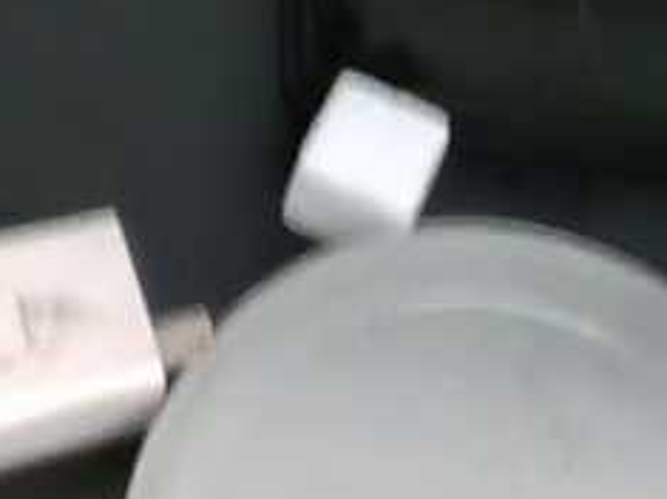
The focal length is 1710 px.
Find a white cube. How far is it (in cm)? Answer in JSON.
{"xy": [370, 154], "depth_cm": 45.7}
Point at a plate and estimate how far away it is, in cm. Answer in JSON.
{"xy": [466, 440], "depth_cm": 44.4}
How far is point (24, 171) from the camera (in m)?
0.46
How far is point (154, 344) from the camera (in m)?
0.41
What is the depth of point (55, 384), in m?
0.40
